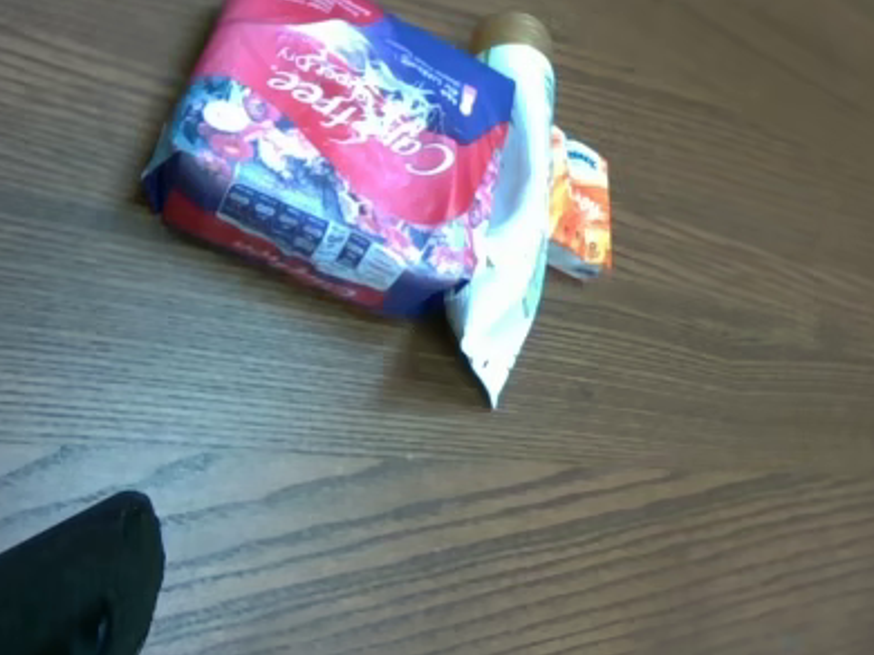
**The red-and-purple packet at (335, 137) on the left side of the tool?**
yes

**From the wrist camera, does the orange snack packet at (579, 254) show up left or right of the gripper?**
right

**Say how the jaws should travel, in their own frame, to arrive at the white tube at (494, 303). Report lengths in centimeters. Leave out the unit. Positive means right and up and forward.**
(-1.6, -8.3, 21.7)

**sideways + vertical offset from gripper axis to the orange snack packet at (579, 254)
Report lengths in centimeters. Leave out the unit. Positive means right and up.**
(2.7, -9.0)

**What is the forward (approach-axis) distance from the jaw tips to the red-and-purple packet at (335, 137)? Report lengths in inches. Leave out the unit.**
8.5

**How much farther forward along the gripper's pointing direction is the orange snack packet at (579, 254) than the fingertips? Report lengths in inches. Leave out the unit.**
11.2

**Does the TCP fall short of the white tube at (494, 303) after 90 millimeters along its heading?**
yes

